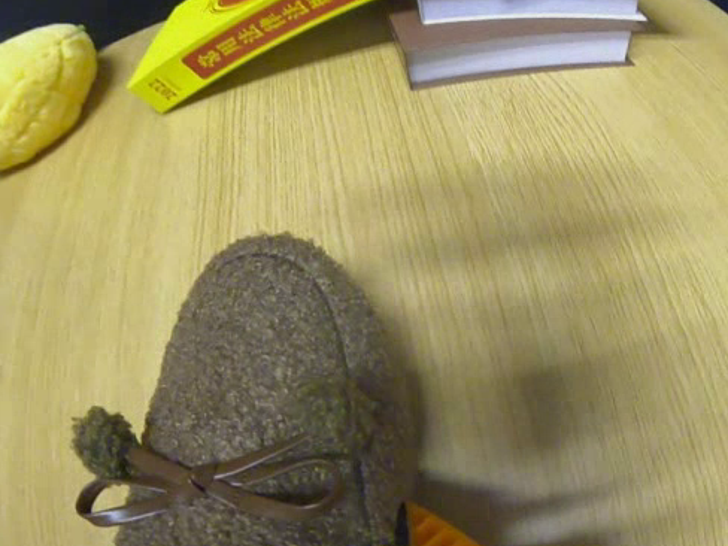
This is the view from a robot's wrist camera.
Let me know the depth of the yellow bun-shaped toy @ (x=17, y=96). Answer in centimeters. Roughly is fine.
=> around 31 cm
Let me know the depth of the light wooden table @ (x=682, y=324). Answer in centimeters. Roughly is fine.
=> around 18 cm
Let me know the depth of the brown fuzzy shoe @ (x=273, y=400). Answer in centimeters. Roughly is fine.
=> around 13 cm
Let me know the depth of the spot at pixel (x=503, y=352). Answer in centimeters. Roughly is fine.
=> around 20 cm
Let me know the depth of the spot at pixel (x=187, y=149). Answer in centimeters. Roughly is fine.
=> around 32 cm
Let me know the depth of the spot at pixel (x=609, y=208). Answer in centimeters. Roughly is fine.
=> around 22 cm
